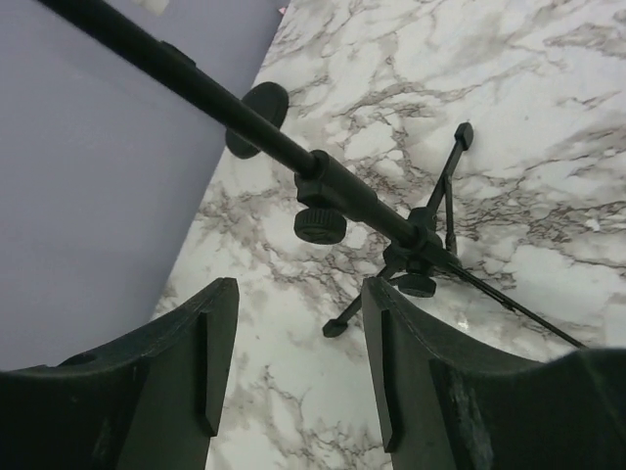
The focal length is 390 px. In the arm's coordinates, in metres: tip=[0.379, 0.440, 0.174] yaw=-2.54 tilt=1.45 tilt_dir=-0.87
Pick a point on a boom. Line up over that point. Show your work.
Boom: pixel (342, 191)
Going straight down, the gripper lands at: (452, 358)
Gap right in the picture ≈ 0.019 m, ignoring height (the point only appears left of the landing spot because of the viewpoint)
Gap up in the picture ≈ 0.040 m
Picture right, in the arm's axes = (cos(yaw), sin(yaw)) = (cos(-2.54), sin(-2.54)) = (-0.824, -0.566)
Picture up, in the arm's axes = (-sin(yaw), cos(yaw)) = (0.566, -0.824)
Move = gap right × picture right + gap up × picture up = 0.019 × (-0.824, -0.566) + 0.040 × (0.566, -0.824) = (0.007, -0.044) m
New position = tip + move = (0.379, 0.440) + (0.007, -0.044) = (0.386, 0.396) m
Distance to move = √(0.007² + (-0.044)²) = 0.045 m
Lined up already (within 0.02 m)? 0.045 ≥ 0.02, so no
